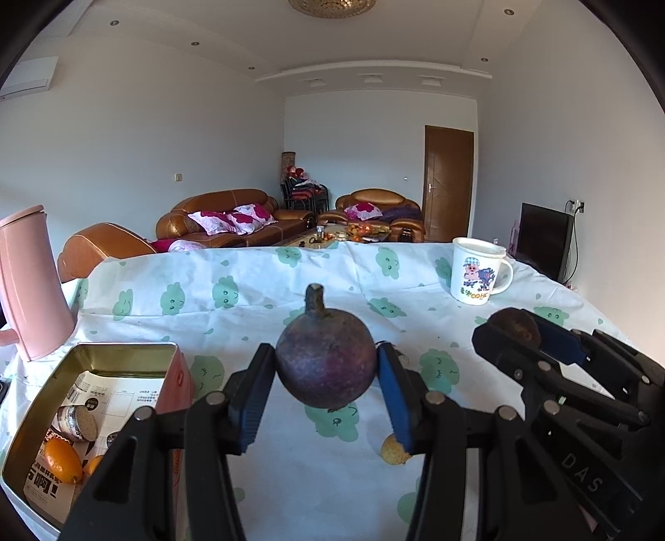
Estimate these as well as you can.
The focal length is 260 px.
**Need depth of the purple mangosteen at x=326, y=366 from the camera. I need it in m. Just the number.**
0.096

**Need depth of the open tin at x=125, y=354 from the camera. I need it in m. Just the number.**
0.193

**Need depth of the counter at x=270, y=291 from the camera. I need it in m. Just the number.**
0.398

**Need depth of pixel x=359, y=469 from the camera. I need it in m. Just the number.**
0.144

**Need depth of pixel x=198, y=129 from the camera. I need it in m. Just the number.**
2.446

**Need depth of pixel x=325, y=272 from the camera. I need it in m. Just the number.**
0.419

